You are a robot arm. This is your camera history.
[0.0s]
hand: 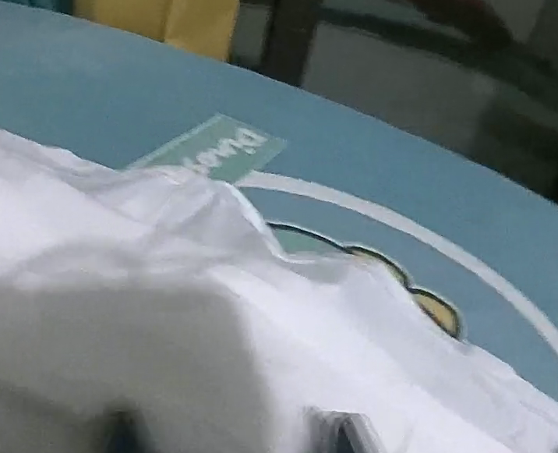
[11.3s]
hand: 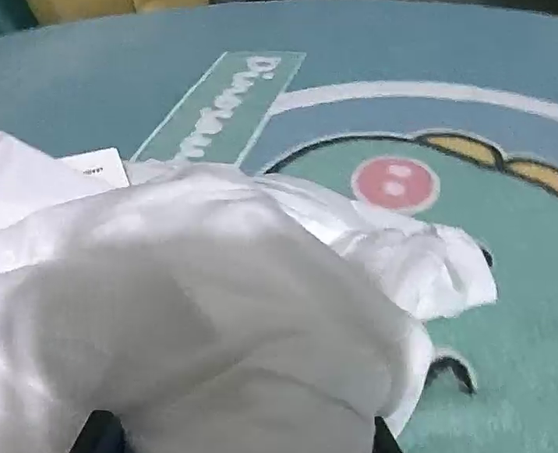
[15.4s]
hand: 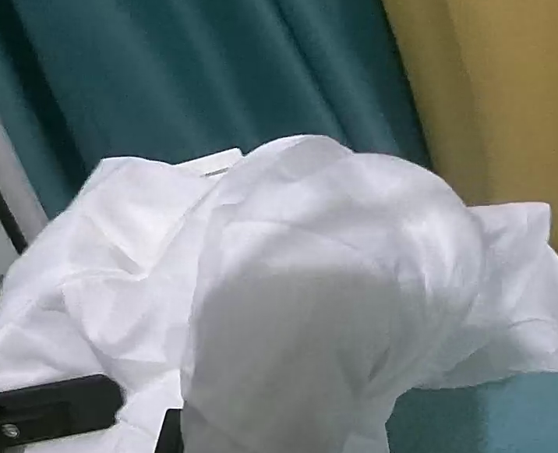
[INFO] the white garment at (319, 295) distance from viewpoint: 10.0 centimeters
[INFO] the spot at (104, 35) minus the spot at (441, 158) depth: 6.9 centimeters
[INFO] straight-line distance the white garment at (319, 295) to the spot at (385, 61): 38.3 centimeters
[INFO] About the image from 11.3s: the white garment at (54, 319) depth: 13.9 centimeters
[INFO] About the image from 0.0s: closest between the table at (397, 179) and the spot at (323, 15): The table at (397, 179)
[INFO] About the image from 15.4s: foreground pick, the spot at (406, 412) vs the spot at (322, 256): The spot at (322, 256)
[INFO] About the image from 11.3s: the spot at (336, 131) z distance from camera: 24.9 centimeters
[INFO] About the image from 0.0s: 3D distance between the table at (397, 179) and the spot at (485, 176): 11.7 centimeters
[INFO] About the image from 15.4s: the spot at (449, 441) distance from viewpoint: 22.0 centimeters
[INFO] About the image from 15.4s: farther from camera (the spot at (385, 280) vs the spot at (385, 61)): The spot at (385, 61)
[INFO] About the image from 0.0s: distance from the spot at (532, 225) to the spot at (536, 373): 17.4 centimeters
